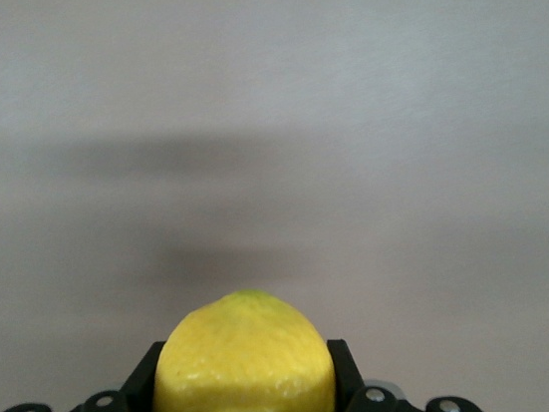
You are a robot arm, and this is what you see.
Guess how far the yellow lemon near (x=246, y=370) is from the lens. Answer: Approx. 4.4 inches.
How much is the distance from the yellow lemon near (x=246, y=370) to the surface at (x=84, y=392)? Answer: Approx. 11.6 inches.
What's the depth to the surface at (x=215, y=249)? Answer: Approx. 11.8 inches.
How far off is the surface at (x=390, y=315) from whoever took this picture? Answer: Approx. 12.2 inches.
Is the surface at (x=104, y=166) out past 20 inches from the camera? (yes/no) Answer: No.
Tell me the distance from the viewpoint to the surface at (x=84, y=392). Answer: Approx. 13.1 inches.
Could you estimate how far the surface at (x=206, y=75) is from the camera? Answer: Approx. 10.7 inches.
